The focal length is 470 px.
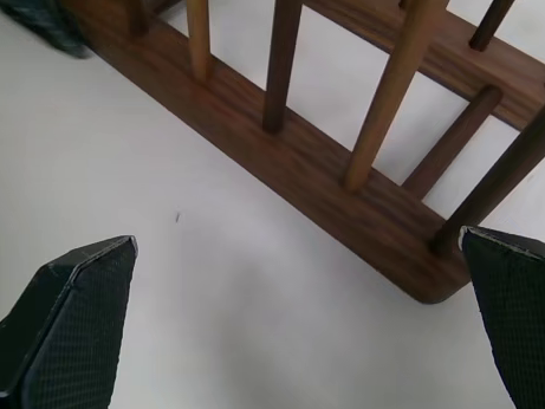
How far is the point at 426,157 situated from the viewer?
0.197m

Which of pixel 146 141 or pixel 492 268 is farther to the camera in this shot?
pixel 146 141

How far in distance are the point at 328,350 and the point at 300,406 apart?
20mm

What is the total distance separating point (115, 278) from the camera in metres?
0.087

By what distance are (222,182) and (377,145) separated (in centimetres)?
6.8

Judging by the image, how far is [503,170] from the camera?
0.122 meters

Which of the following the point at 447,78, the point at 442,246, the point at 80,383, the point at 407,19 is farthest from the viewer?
the point at 447,78

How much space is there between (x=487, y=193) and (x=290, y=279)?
73 millimetres

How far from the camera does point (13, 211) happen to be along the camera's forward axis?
17.2 centimetres

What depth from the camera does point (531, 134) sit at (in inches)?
4.43

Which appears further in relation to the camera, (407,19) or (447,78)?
(447,78)

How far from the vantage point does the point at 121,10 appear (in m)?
0.208

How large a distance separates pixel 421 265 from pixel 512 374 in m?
0.076

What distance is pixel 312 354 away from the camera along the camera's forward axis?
15.6cm

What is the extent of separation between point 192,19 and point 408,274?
0.119 meters

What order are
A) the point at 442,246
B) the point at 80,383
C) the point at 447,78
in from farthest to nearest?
the point at 447,78 > the point at 442,246 > the point at 80,383

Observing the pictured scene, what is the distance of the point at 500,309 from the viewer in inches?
3.47

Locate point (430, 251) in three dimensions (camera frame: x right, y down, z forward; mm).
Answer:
(54, 16, 161)

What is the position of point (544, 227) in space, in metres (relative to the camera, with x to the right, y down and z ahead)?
(0.108, 0.009, 0.188)

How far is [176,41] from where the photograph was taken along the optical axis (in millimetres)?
201

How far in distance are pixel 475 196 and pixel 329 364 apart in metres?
0.071

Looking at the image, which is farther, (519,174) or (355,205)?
(355,205)

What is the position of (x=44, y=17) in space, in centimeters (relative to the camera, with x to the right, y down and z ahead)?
(-10.5, -8.6, 21.1)
